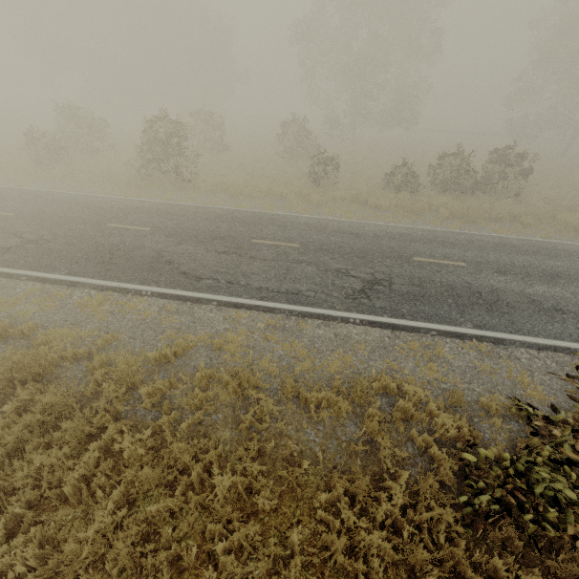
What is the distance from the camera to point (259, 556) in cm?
400

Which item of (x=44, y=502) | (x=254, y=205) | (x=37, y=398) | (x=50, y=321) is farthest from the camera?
(x=254, y=205)

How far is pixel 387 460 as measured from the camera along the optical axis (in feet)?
15.8

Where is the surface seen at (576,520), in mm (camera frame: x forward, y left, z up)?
(3064, -2857, -2301)

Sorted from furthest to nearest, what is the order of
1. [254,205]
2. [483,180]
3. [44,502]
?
[483,180] → [254,205] → [44,502]

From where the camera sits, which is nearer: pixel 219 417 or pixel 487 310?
pixel 219 417

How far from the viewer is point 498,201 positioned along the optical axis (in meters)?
18.0

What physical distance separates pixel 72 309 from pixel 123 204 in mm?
7813

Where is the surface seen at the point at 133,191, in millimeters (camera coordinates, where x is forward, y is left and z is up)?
(16454, 8458, 5282)

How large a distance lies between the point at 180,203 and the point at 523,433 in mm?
15081

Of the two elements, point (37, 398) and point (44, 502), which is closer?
point (44, 502)

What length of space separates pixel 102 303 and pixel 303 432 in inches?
245

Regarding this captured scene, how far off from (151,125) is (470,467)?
62.1ft

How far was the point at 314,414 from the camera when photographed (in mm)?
5520

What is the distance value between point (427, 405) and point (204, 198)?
1440 cm

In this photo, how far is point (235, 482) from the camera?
4671 mm

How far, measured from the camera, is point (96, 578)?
385 cm

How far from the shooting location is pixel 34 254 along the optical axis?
9844mm

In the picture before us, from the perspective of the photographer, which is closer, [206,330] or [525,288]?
[206,330]

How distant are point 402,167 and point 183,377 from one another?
57.9ft

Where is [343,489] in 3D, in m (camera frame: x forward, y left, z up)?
(4.63, -0.81, -3.04)

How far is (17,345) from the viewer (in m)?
6.82
